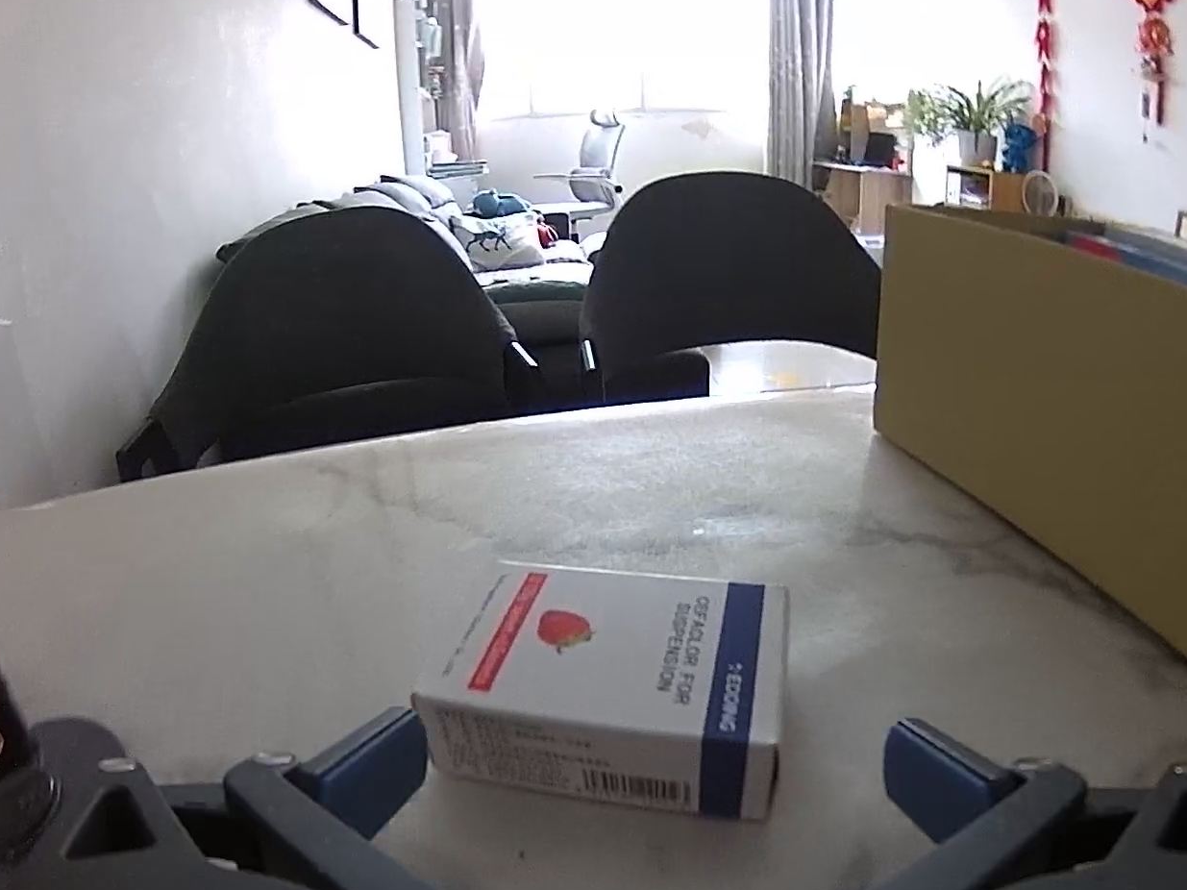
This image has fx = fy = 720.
Compared to 200 millimetres, is the cardboard box at (610, 687) wider? (yes/no)

no

